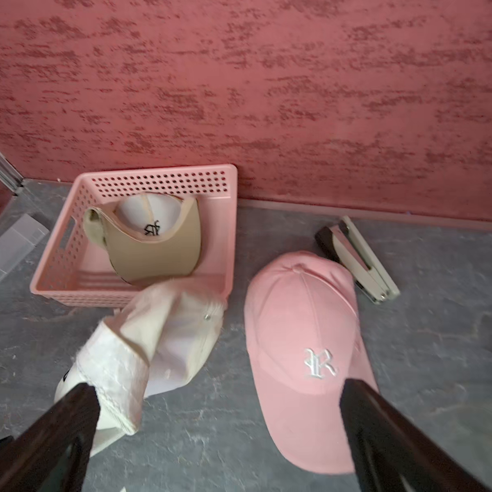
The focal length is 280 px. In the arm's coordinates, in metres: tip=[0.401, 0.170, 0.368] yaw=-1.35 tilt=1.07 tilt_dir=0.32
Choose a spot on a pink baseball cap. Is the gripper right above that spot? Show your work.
Pink baseball cap: pixel (306, 349)
Going straight down, the gripper lands at: (257, 432)
Error right in the picture ≈ 0.070 m
Error up in the picture ≈ 0.081 m
Picture right, in the arm's axes = (cos(yaw), sin(yaw)) = (cos(-1.35), sin(-1.35)) = (0.219, -0.976)
Picture up, in the arm's axes = (-sin(yaw), cos(yaw)) = (0.976, 0.219)
Move = error right * picture right + error up * picture up = 0.070 * (0.219, -0.976) + 0.081 * (0.976, 0.219) = (0.094, -0.051) m
New position = tip + move = (0.401, 0.170) + (0.094, -0.051) = (0.495, 0.119) m
Length of the move = sqrt(0.094^2 + (-0.051)^2) = 0.107 m
Lined up (within 0.02 m)? 0.107 >= 0.02, so no
